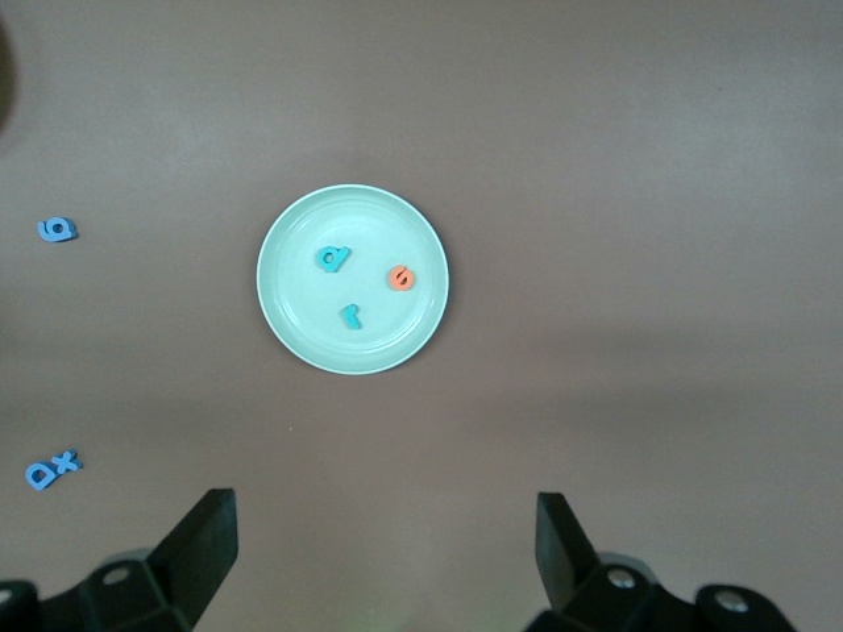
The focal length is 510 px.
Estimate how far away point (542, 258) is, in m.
0.549
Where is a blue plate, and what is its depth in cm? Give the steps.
Location: (332, 308)
Edges: (284, 211), (420, 347)
Span in the image = √((420 - 284)² + (347 - 211)²) = 192 px
Actual span ≈ 19.8 cm
Distance = focal length × actual span / span in the image = 510 × 19.8 / 192 = 52.6 cm
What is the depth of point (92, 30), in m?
0.502
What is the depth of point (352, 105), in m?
0.517
